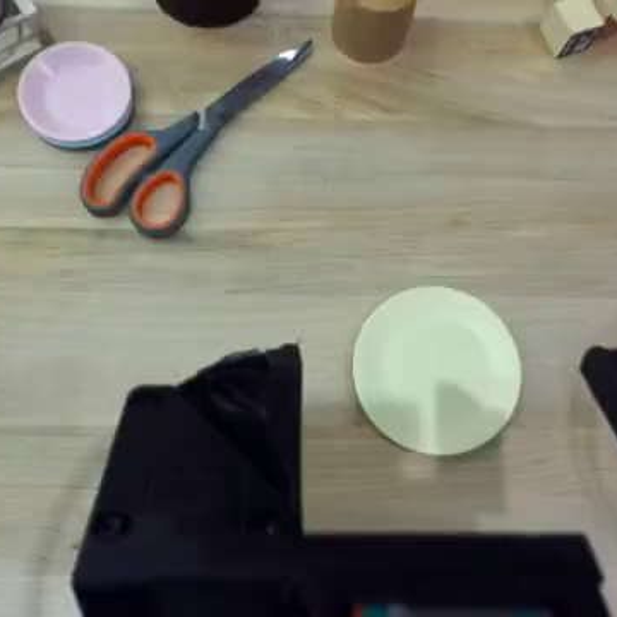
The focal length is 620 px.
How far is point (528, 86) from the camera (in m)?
0.487
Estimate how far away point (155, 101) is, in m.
0.468
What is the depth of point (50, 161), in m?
0.454
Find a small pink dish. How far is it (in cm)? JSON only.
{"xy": [76, 93], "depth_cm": 45.4}
